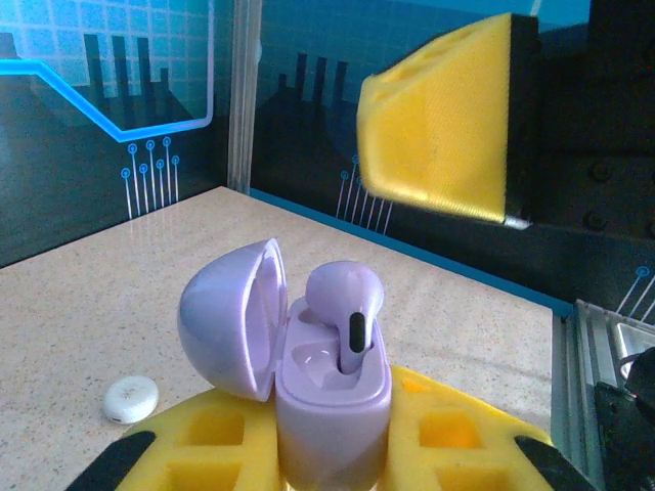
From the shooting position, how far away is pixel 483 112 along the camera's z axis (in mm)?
101

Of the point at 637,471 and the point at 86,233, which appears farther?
the point at 86,233

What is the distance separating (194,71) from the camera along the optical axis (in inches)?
28.70

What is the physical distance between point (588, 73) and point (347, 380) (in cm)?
10.7

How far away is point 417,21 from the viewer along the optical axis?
65.1cm

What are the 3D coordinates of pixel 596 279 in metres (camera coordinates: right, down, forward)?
(0.452, 0.059, 0.664)

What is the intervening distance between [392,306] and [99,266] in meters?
0.434

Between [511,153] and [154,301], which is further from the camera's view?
[154,301]

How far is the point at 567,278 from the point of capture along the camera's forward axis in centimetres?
68.5

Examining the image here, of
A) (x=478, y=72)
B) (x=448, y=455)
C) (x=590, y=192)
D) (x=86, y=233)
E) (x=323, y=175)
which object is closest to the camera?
(x=448, y=455)

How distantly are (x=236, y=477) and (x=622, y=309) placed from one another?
2.585 feet

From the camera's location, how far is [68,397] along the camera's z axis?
0.387 metres

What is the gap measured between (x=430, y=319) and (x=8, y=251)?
60.2cm

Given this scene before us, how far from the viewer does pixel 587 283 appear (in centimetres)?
67.2

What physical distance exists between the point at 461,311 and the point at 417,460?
0.586 metres

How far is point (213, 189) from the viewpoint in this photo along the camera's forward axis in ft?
2.867

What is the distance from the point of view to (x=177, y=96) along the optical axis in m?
0.714

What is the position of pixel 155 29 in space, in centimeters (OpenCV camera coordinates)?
(-27.5, -34.5, 62.9)

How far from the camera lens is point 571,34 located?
0.393 feet

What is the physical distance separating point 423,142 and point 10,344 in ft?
1.709

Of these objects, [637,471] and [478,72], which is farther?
[637,471]

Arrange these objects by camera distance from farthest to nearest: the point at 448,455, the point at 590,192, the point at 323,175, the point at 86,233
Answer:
1. the point at 323,175
2. the point at 86,233
3. the point at 590,192
4. the point at 448,455

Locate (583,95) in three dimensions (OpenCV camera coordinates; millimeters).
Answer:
(75, -44, 115)
